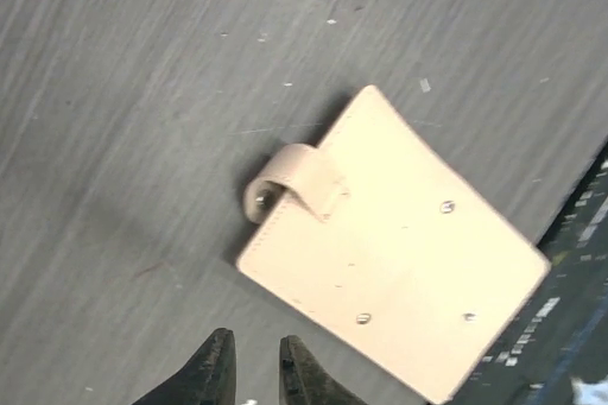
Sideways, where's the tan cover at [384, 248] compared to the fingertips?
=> Estimate: 64 mm to the right.
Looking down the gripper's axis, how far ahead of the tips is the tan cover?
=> Roughly 99 mm ahead of the tips.
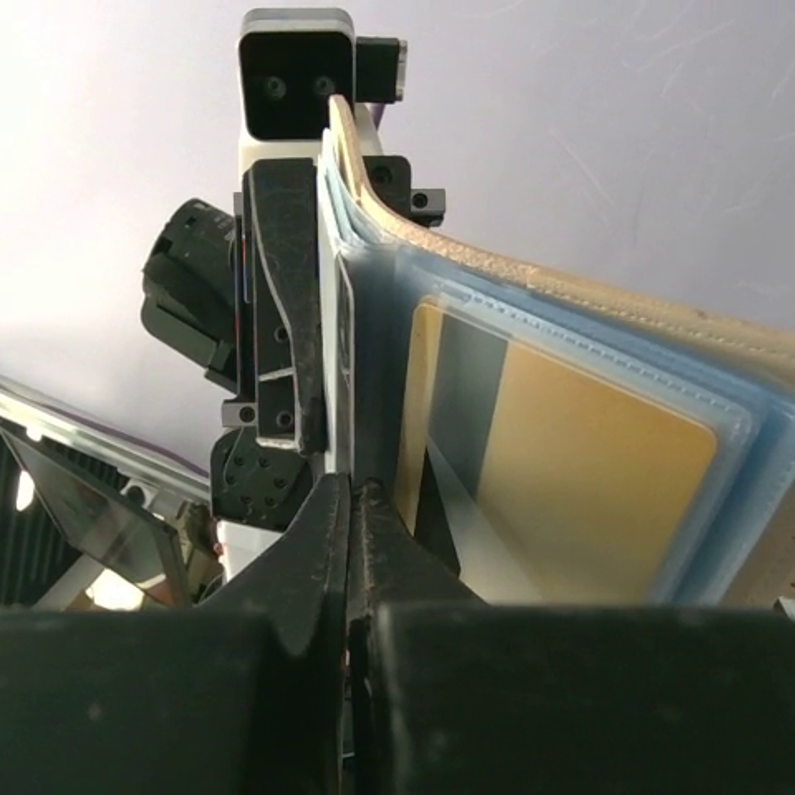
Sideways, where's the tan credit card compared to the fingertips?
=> Estimate: 38 mm to the right.
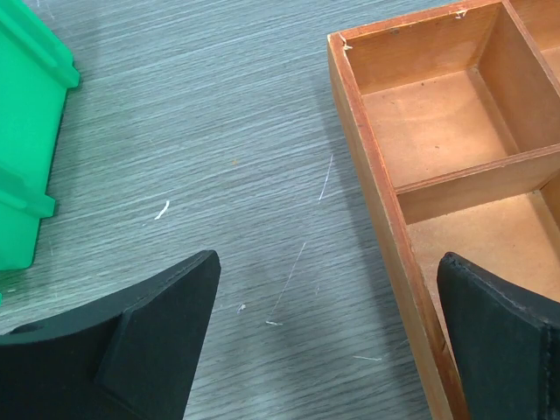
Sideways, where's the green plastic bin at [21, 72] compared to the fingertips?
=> Estimate: 162 mm to the left.
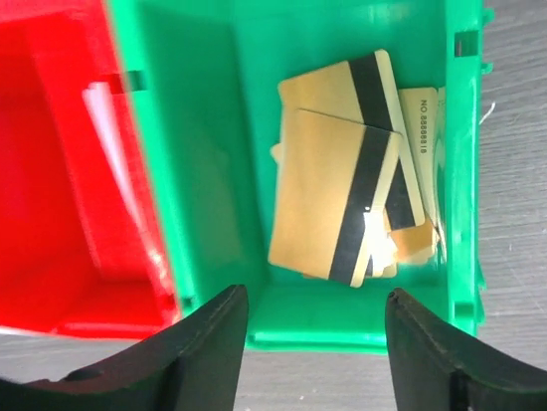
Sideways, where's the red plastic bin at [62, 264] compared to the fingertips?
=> Estimate: 152 mm to the left.
